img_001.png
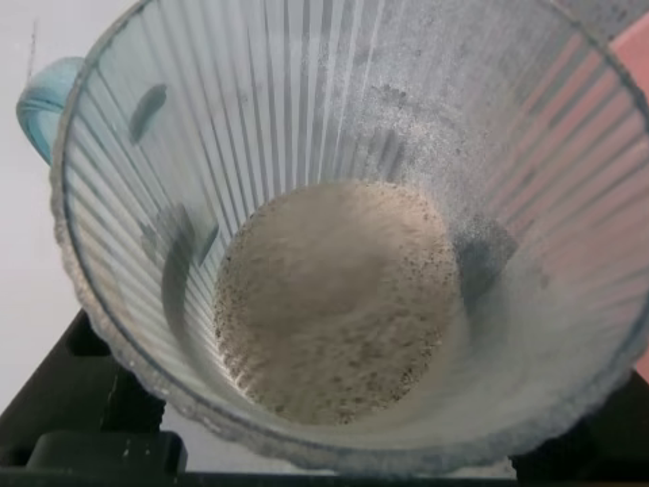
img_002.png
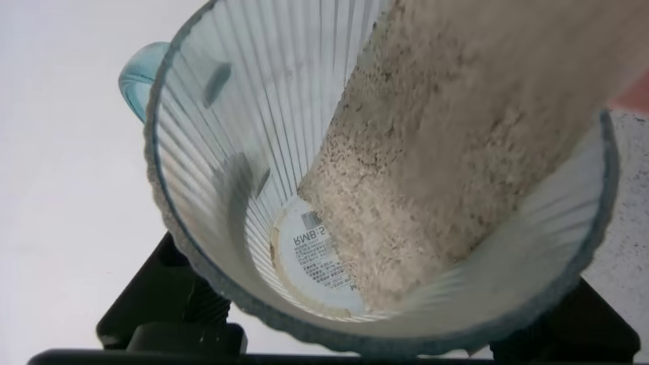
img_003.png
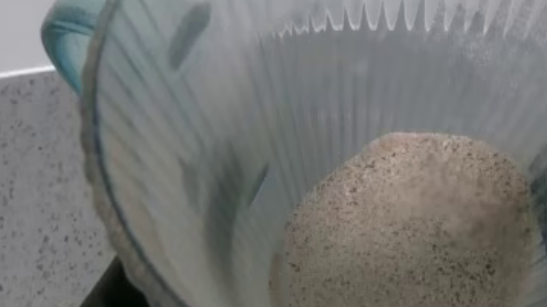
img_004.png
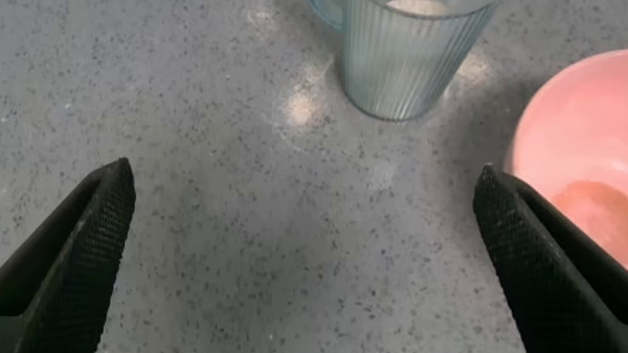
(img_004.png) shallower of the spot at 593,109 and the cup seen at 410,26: The cup seen at 410,26.
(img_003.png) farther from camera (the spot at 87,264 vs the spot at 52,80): The spot at 52,80.
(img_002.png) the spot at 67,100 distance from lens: 13.4 in.
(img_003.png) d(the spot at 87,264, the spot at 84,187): 2.0 in.
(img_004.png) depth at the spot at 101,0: 14.2 in.
